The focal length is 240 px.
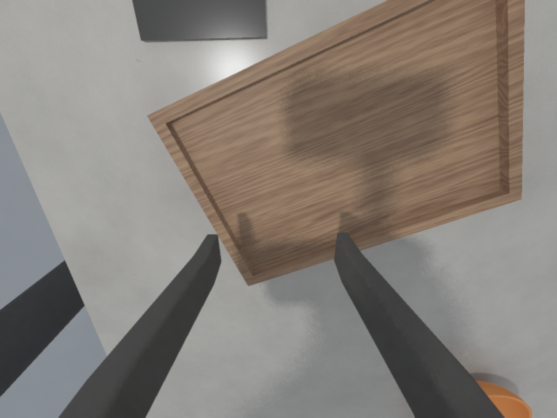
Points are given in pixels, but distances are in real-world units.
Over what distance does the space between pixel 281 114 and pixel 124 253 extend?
171 millimetres

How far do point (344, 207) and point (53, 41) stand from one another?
208 mm

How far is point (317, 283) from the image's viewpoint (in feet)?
0.713

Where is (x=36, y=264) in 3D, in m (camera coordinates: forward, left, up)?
(1.329, 1.322, -0.301)

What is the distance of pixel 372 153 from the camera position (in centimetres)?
16.5

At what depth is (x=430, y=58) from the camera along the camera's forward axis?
0.142 metres

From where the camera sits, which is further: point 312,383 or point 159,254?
point 312,383

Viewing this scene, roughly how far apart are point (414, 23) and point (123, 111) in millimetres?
181

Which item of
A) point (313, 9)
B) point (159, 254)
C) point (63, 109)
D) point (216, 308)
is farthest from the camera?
point (216, 308)

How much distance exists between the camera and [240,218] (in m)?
0.186

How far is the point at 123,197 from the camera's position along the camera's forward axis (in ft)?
0.600

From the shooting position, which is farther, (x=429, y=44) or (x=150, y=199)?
(x=150, y=199)

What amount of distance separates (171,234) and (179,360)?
0.160 m

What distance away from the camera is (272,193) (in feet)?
0.584

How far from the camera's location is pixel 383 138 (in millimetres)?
161

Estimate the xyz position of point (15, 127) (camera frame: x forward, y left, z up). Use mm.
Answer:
(162, 175, 54)

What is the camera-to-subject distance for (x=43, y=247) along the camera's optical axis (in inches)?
50.53

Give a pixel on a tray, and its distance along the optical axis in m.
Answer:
[358,133], 0.160 m
